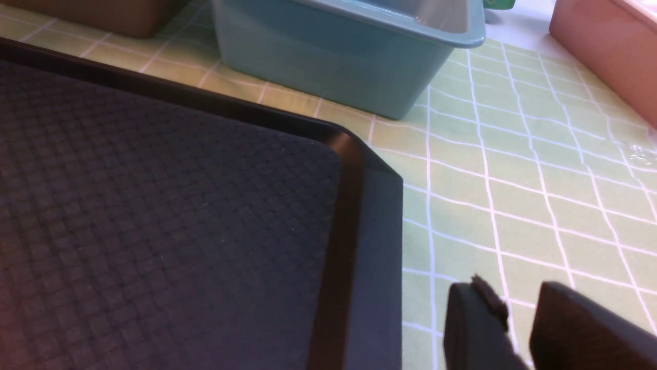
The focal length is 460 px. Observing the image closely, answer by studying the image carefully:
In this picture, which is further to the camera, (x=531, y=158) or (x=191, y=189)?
(x=531, y=158)

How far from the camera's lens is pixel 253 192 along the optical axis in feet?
0.992

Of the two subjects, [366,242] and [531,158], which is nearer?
[366,242]

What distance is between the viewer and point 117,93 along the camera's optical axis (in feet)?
1.129

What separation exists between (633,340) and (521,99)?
45.2 cm

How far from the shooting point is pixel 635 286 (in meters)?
0.320

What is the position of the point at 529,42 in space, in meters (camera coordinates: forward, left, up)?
(0.622, -0.255, 0.201)

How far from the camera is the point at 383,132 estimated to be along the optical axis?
39.3cm

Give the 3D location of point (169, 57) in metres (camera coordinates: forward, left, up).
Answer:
(0.406, 0.146, 0.118)

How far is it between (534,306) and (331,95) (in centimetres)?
23.0

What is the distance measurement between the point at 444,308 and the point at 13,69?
1.129 feet

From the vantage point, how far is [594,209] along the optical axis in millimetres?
375

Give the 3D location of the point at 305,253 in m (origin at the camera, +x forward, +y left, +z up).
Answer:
(0.275, 0.019, -0.036)

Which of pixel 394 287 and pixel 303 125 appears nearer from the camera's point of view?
pixel 394 287

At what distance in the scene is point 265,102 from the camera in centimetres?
38.7

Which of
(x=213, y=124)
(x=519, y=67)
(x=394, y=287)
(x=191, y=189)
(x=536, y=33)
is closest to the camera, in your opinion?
(x=394, y=287)

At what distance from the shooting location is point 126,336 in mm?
218

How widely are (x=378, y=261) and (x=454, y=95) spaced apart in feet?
0.866

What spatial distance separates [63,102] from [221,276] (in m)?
0.183

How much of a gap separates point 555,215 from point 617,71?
0.314 meters

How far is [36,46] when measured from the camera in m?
0.345

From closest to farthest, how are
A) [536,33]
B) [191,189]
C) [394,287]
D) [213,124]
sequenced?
[394,287] → [191,189] → [213,124] → [536,33]

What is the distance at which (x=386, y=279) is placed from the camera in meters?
0.255
